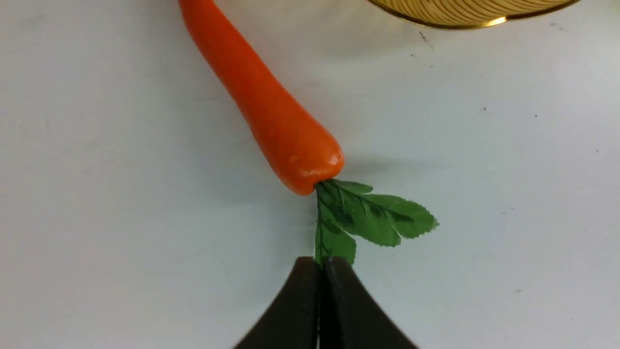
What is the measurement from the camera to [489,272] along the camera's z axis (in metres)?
0.294

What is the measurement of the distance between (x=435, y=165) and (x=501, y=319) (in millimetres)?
115

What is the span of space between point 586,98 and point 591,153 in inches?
1.47

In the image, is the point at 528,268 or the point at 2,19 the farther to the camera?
the point at 528,268

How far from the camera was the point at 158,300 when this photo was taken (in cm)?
27.2

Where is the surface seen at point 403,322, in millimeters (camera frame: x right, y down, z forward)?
(60, 94, 290)

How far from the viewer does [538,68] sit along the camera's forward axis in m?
0.290

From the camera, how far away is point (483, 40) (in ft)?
0.935

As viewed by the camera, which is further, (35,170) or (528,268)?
(528,268)

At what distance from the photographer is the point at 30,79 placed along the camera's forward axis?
0.841ft

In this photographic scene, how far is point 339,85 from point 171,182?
4.73 inches

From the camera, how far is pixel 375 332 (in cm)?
7.9

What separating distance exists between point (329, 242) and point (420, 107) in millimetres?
105

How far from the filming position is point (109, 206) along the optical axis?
0.265m

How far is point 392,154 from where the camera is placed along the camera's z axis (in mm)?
282

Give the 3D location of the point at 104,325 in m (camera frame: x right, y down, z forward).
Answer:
(-0.128, 0.089, 0.270)

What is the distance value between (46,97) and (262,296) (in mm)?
176

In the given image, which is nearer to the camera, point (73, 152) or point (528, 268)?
point (73, 152)

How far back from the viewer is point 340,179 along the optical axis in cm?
27.9

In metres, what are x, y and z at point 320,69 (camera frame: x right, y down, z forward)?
(0.005, -0.069, 0.274)

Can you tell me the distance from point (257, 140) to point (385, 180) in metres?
0.087
